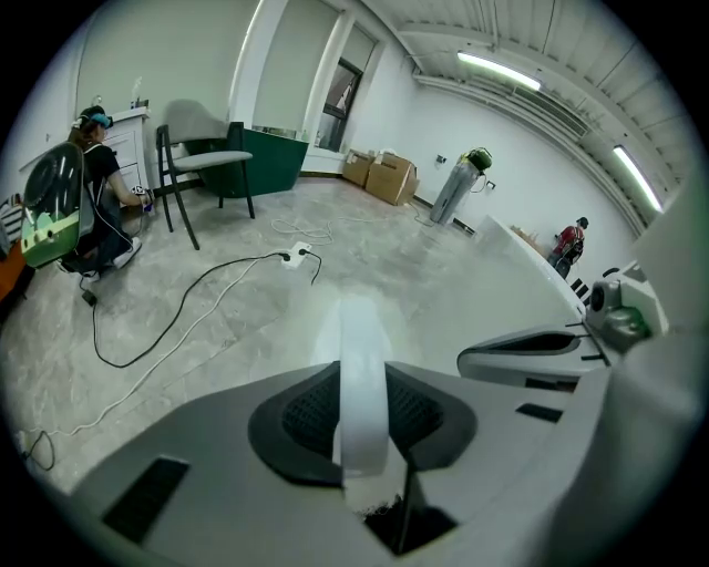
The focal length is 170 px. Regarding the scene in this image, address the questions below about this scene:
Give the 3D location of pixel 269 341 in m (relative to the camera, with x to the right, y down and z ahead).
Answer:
(-0.294, 0.206, 0.518)

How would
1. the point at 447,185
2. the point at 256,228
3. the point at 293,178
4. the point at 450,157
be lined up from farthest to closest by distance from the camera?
the point at 450,157 → the point at 447,185 → the point at 293,178 → the point at 256,228

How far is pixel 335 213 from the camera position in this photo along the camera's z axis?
4.757 feet

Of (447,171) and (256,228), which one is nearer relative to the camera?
(256,228)

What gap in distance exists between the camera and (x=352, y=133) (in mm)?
2185

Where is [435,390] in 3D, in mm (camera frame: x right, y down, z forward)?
(33, 45, 58)

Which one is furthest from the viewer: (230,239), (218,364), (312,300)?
(230,239)

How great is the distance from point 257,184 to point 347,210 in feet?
2.85

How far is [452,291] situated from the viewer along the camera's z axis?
1086mm

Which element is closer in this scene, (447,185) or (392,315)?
(392,315)

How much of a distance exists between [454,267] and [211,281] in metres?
1.74

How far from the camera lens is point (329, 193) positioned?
1859 mm

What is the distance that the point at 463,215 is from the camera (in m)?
2.89

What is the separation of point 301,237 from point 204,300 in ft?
2.17

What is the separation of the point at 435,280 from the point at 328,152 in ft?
7.97

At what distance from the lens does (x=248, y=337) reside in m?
0.50

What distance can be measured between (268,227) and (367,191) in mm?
1950

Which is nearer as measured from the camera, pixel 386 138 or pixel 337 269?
pixel 337 269

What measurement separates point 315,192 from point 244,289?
154.6 centimetres

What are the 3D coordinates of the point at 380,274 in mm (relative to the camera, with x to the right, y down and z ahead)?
(147, -45, 977)

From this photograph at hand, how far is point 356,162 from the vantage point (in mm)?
2327

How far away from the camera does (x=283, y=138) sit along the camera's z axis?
107.5 centimetres

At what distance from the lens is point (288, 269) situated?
30.89 inches
